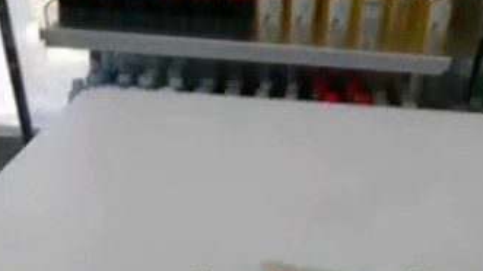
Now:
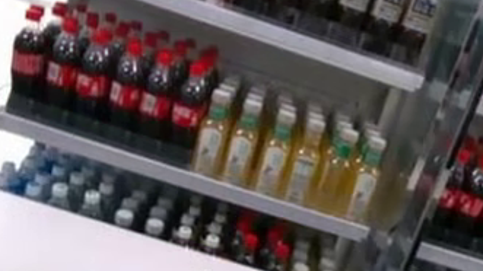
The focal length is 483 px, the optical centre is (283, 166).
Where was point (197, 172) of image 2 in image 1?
[263, 42]
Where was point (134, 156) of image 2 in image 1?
[197, 40]
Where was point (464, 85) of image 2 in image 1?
out of view
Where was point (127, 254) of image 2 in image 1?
[247, 117]
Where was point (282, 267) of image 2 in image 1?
hidden
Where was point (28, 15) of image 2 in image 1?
out of view
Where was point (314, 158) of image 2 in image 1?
out of view
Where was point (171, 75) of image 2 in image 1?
out of view
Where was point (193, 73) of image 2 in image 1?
out of view
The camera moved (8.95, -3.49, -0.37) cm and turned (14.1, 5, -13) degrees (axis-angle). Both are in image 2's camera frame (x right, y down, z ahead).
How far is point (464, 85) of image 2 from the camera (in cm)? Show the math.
Match in image 1: out of view, so can't triangulate
Estimated depth ≈ 92.7 cm
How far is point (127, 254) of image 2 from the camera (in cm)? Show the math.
Match in image 1: (247, 117)
Lens distortion: small
With the camera's turn undone = (247, 117) rotated by (-14.1, -5, 13) degrees = (203, 224)
Parallax in x = 203 - 127 = 76 px
Pixels from centre = 203 - 283 = -80 px
Depth = (focal length * move right - pixels from centre * move ahead) / parallax = (483 * 8.95 - (-80) * (-0.37)) / 76 = (4322.85 - 29.6) / 76 = 4293.25 / 76 = 56.5 cm
